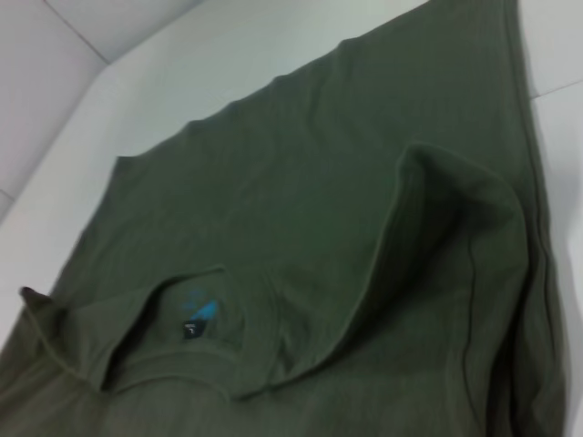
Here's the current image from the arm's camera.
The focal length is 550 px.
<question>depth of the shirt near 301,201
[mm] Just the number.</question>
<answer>451</answer>
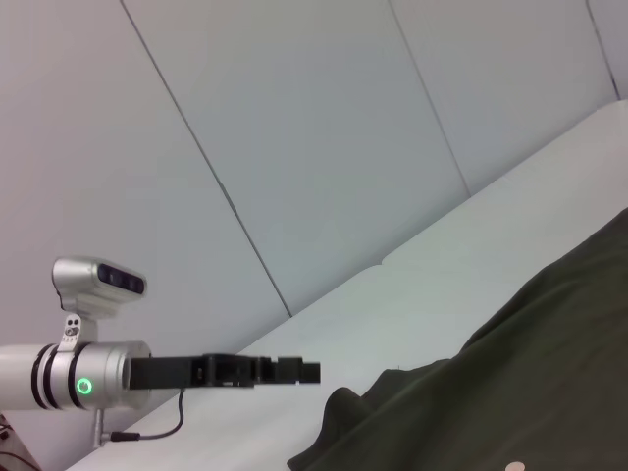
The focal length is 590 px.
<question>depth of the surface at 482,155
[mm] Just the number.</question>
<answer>1058</answer>
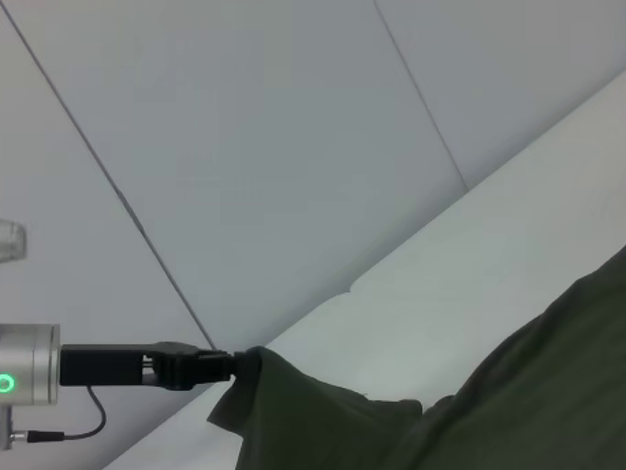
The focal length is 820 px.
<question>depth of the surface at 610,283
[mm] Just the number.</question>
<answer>640</answer>
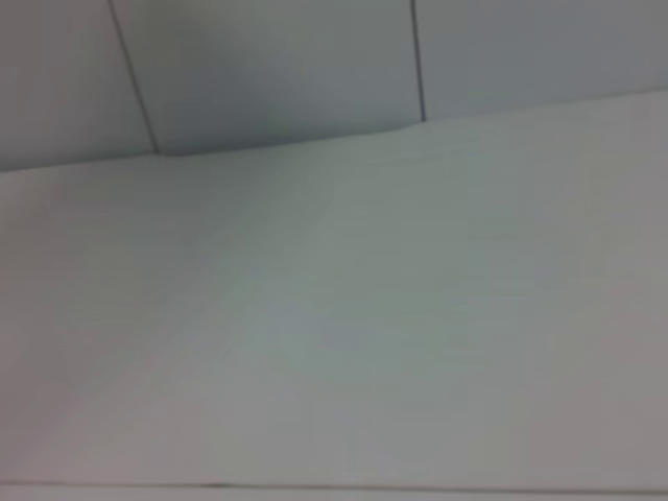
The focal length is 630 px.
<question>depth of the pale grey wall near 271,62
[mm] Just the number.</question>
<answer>855</answer>
